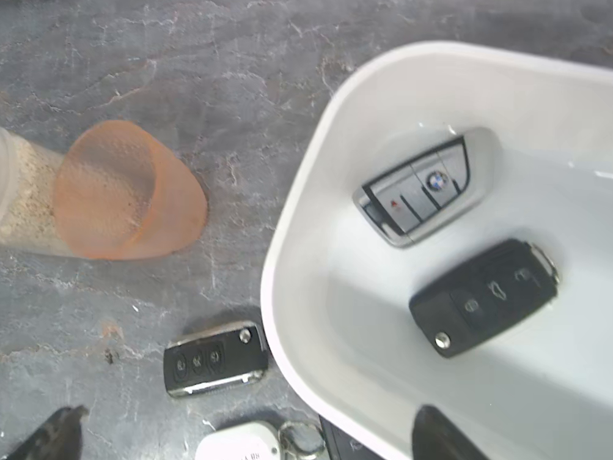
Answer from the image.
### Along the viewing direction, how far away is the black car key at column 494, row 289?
Estimated at 0.198 metres.

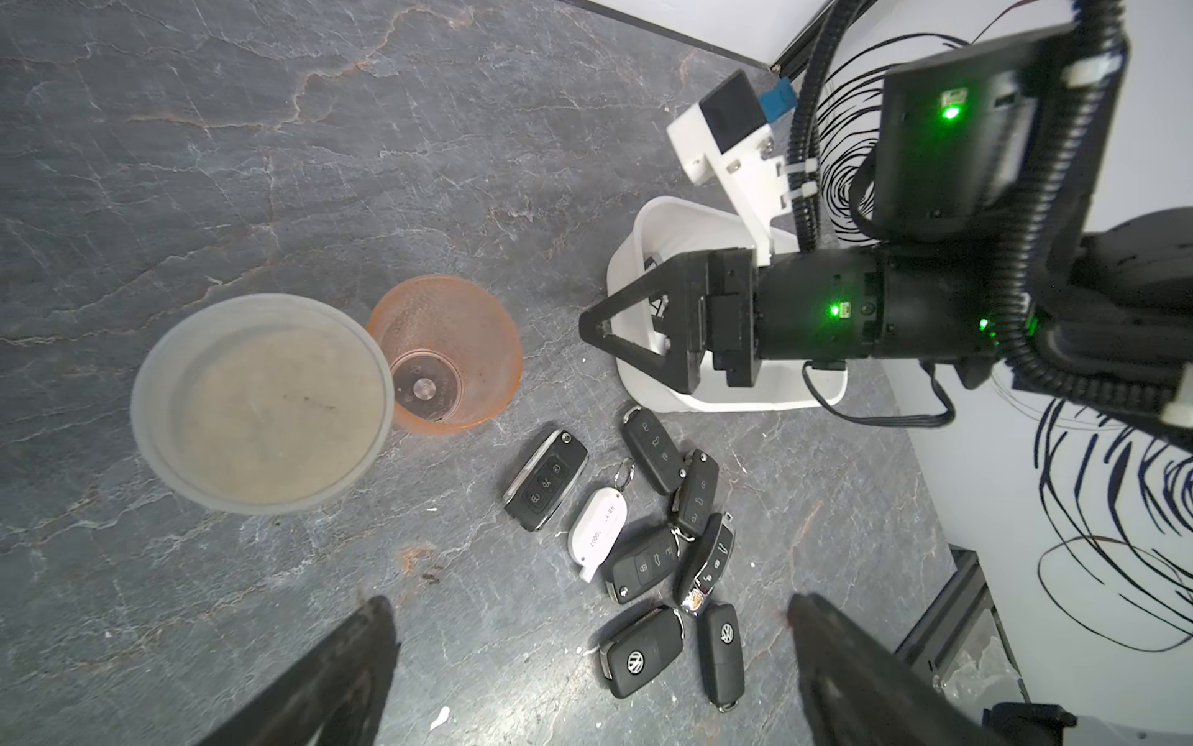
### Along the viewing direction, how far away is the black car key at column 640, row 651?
Estimated at 0.282 metres.

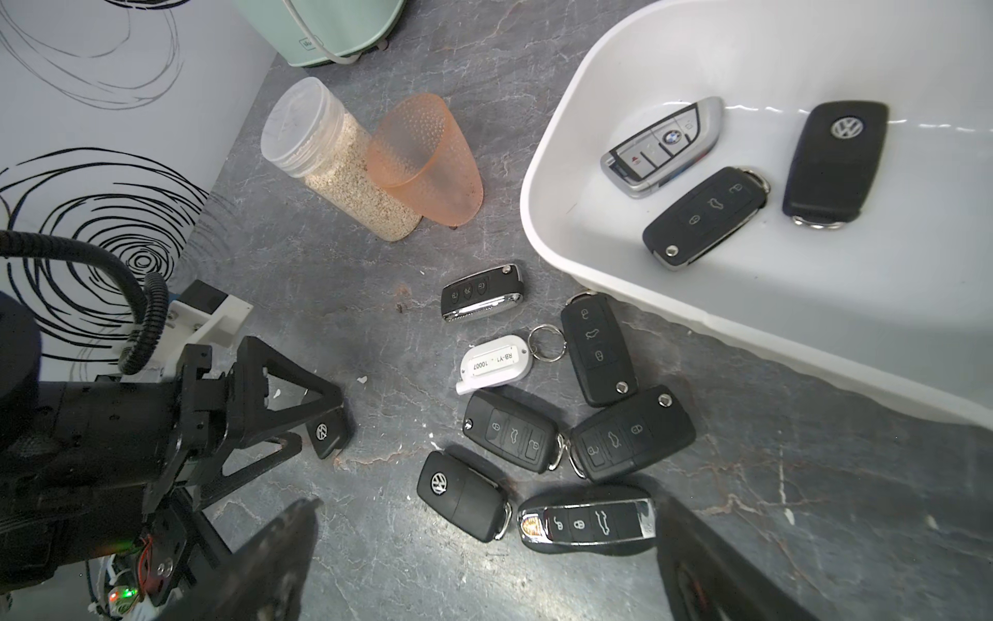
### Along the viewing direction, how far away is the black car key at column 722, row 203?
Estimated at 0.201 metres.

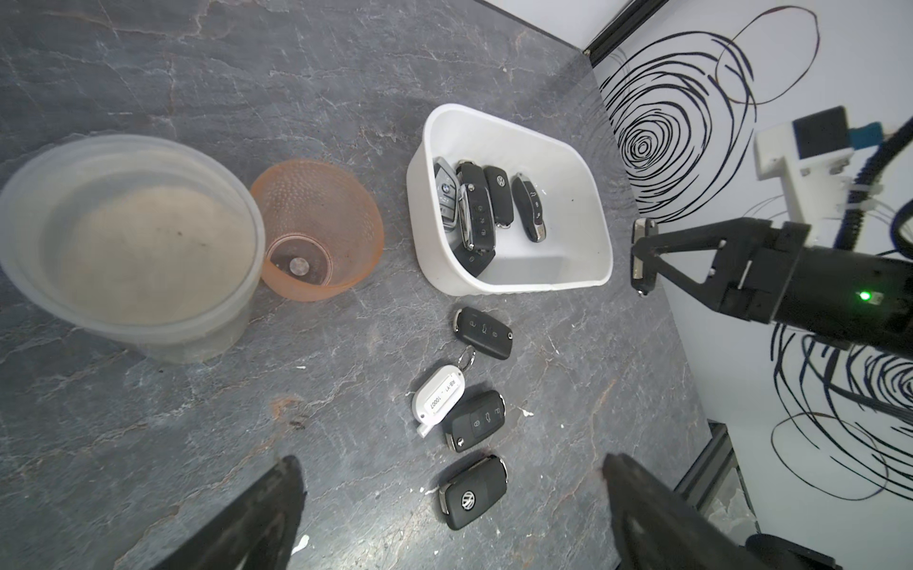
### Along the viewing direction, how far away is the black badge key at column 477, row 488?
Estimated at 0.265 metres.

